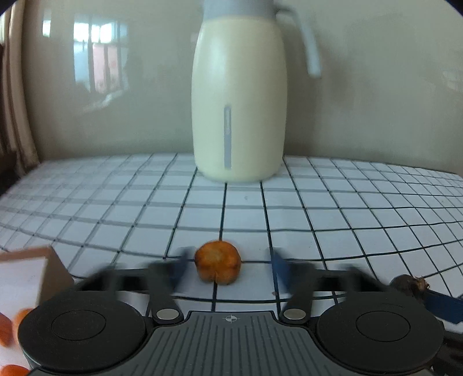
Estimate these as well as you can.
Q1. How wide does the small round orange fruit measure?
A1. Around 0.035 meters across.

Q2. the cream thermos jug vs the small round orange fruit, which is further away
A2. The more distant is the cream thermos jug.

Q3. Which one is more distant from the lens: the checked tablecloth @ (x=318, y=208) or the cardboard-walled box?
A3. The checked tablecloth is farther.

